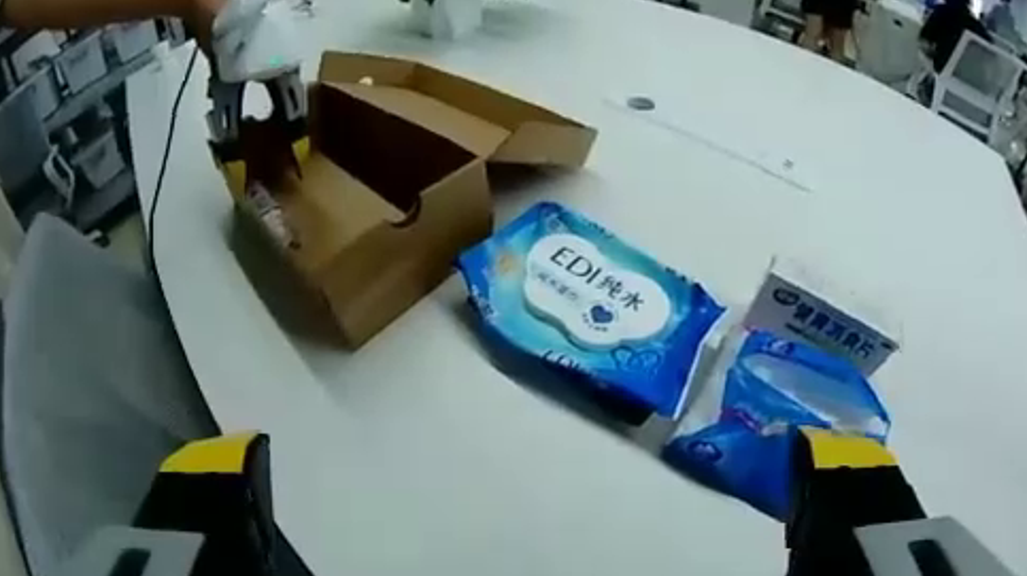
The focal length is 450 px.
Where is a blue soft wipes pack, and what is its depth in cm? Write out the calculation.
Location: (560, 288)
Edge pixels: (475, 246), (696, 357)
Size in pixels = √((696 − 475)² + (357 − 246)²) = 247 px
Physical size ≈ 17.3 cm
Depth = focal length × physical size / size in pixels = 450 × 17.3 / 247 = 31.5 cm
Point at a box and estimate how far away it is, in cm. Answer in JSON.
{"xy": [796, 305], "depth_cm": 27.3}
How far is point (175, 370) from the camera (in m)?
0.311
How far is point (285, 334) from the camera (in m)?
0.324
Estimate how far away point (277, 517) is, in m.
0.218
